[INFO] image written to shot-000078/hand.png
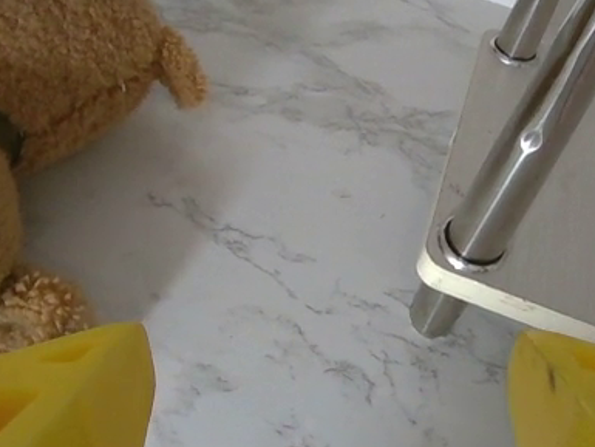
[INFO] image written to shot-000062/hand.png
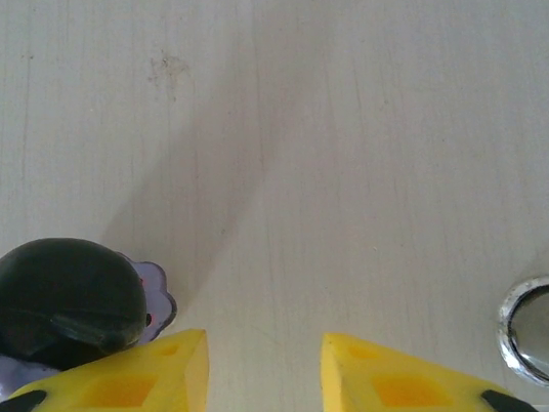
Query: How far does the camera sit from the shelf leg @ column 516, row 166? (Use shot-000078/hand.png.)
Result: 217 mm.
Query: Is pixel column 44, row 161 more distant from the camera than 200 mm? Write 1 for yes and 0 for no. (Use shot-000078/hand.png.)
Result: 1
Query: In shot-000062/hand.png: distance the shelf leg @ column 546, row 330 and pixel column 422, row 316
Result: 30 mm.
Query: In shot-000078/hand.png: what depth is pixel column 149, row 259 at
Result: 313 mm.
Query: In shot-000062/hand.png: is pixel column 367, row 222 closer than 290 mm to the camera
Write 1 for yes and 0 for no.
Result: 1
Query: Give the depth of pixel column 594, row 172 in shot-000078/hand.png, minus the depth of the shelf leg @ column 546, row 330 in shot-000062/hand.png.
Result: 197 mm.
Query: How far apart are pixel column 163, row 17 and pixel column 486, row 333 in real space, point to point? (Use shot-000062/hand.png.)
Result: 142 mm.
